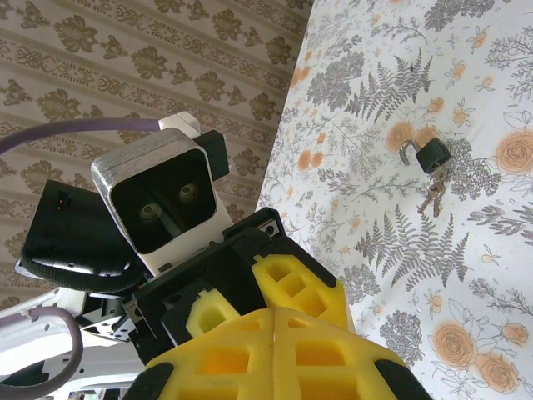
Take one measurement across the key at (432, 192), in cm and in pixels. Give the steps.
Actual span ≈ 3.6 cm
Endpoints: (418, 207), (441, 184)
Span in pixels = √((441 − 418)² + (207 − 184)²) = 33 px
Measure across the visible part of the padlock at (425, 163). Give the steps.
Actual span ≈ 3.2 cm
Endpoints: (424, 146), (426, 173)
Span in pixels = √((426 − 424)² + (173 − 146)²) = 27 px
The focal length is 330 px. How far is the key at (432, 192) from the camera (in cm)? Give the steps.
Depth = focal length × actual span ÷ span in pixels = 330 × 3.6 ÷ 33 = 36.0 cm
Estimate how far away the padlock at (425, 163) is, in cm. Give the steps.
Depth = focal length × actual span ÷ span in pixels = 330 × 3.2 ÷ 27 = 39.1 cm
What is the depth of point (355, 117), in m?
0.516
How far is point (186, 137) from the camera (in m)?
0.139
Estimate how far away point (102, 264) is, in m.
0.199
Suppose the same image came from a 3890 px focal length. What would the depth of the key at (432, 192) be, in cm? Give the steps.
Depth = focal length × actual span ÷ span in pixels = 3890 × 3.6 ÷ 33 = 424.4 cm
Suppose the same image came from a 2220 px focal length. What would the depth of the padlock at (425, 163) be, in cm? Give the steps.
Depth = focal length × actual span ÷ span in pixels = 2220 × 3.2 ÷ 27 = 263.1 cm
